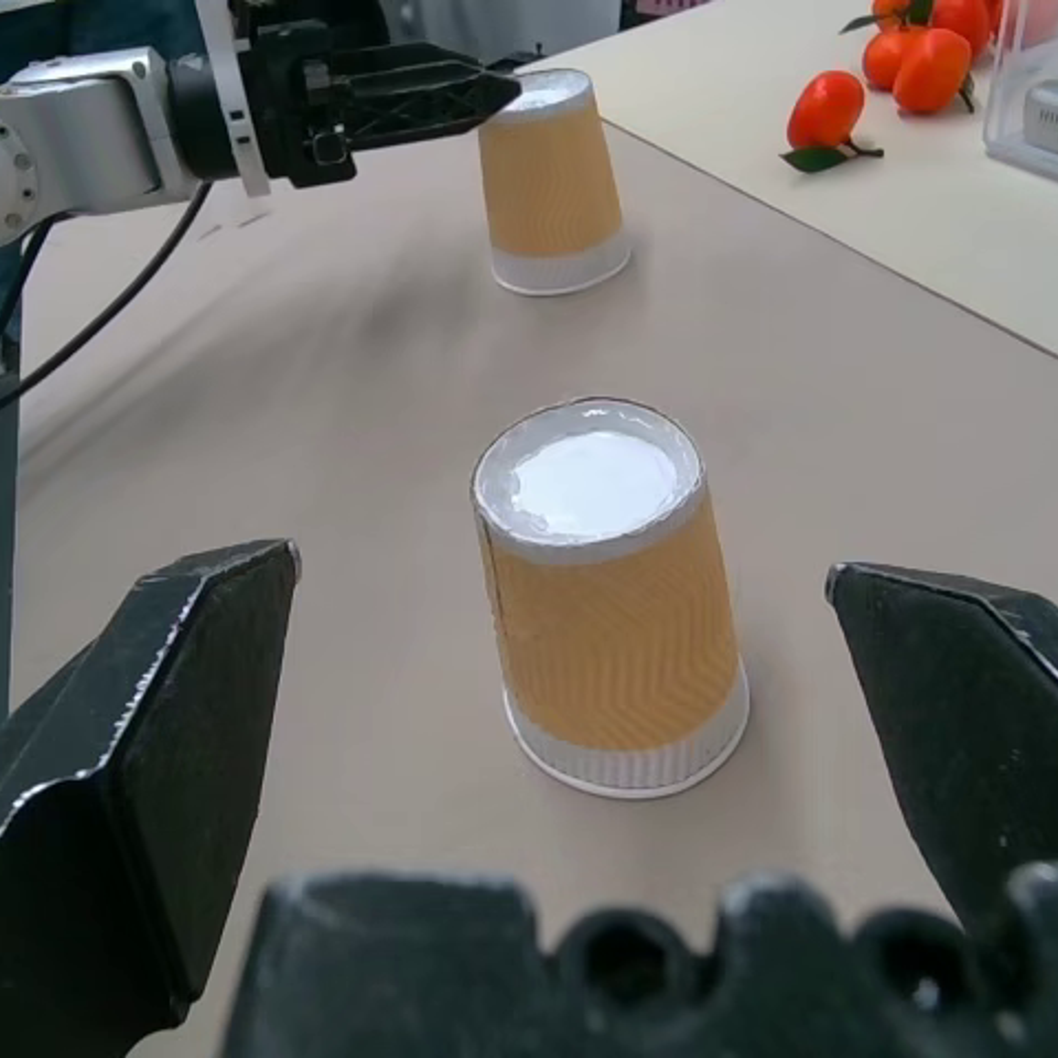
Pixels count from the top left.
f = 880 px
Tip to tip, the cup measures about one hundred four millimetres.
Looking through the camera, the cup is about one hundred ninety-two millimetres away.
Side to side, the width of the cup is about fifty-seven millimetres.
